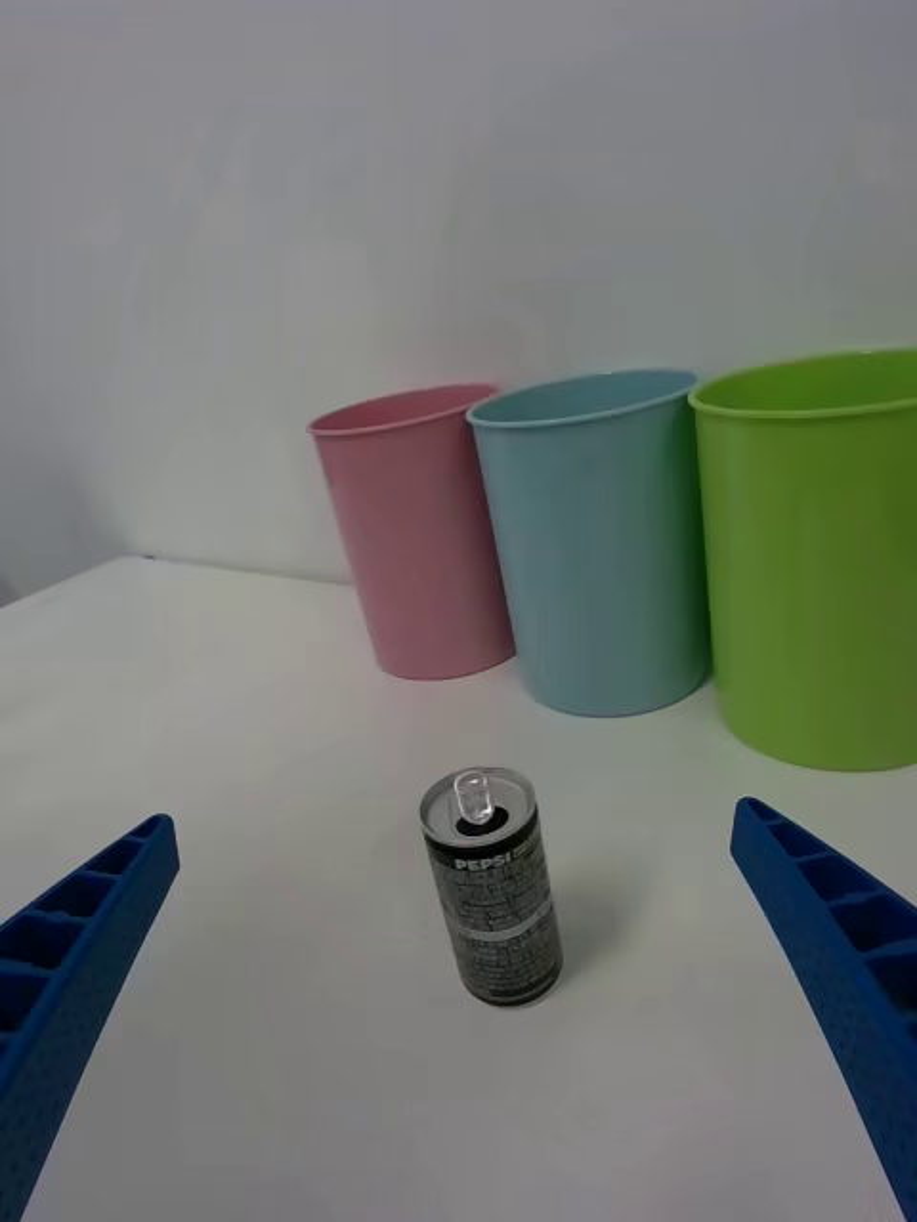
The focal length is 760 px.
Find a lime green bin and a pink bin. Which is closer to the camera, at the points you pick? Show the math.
Lime green bin: pixel (810, 503), depth: about 39.1 cm
Pink bin: pixel (409, 499), depth: about 58.1 cm
Depths: 39.1 < 58.1
Answer: lime green bin
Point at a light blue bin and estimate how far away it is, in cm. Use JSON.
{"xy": [597, 510], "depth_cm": 48.4}
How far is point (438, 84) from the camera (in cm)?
57.1
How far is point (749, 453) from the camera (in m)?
0.40
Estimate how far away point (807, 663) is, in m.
0.43
